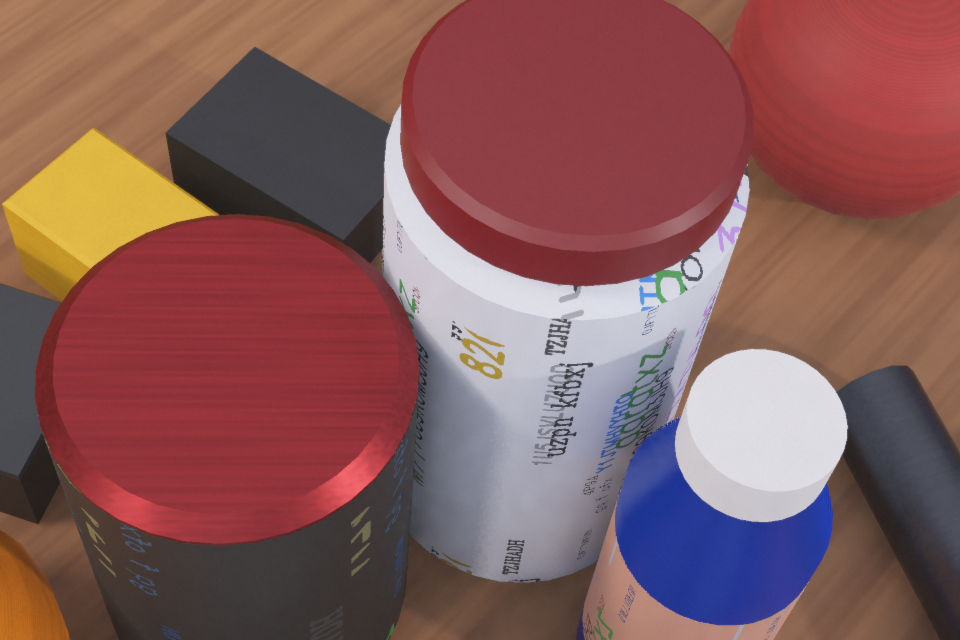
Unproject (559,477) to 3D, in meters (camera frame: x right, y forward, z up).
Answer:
(0.017, 0.343, -0.035)

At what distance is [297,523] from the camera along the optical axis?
28.8cm

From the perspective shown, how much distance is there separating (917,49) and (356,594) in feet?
0.669

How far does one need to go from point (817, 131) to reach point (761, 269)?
0.170ft

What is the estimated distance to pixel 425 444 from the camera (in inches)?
13.83

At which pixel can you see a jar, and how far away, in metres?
[555, 260], 0.277 metres

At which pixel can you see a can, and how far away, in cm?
[236, 432], 29.3 cm

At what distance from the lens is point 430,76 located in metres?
0.290

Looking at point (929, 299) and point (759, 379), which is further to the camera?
point (929, 299)

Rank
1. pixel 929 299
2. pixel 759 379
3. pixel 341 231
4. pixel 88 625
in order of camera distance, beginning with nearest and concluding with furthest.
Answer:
pixel 759 379 < pixel 88 625 < pixel 341 231 < pixel 929 299

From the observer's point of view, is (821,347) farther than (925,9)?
Yes

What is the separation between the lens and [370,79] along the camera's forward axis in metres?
0.484

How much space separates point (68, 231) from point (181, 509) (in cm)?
14.3

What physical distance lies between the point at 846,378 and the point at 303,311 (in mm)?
189

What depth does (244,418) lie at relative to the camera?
0.295 meters

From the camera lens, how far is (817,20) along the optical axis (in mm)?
415

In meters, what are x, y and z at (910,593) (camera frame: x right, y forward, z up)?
(0.111, 0.404, -0.071)

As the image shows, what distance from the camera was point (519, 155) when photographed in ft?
0.924

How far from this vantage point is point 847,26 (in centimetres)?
41.1
